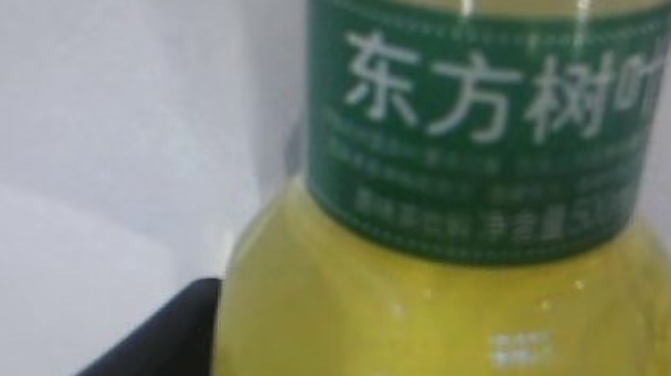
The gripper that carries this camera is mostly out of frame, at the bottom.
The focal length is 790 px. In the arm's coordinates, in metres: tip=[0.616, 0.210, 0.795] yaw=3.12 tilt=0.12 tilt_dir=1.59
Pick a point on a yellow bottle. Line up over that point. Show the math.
Yellow bottle: at (457, 356)
Going straight down, the gripper lands at: (446, 256)
Gap right in the picture ≈ -0.001 m
Gap up in the picture ≈ 0.029 m (measured in the arm's xy plane; from this camera angle, the point appears below the landing spot)
Picture right, in the arm's axes = (cos(yaw), sin(yaw)) = (cos(3.12), sin(3.12)) = (-1.000, 0.022)
Picture up, in the arm's axes = (-sin(yaw), cos(yaw)) = (-0.022, -1.000)
Move = gap right × picture right + gap up × picture up = -0.001 × (-1.000, 0.022) + 0.029 × (-0.022, -1.000) = (0.000, -0.029) m
New position = tip + move = (0.616, 0.210) + (0.000, -0.029) = (0.616, 0.181) m
Length of the move = √(0.000² + (-0.029)²) = 0.029 m
Lined up to begin with (within 0.02 m)? 0.029 ≥ 0.02, so no
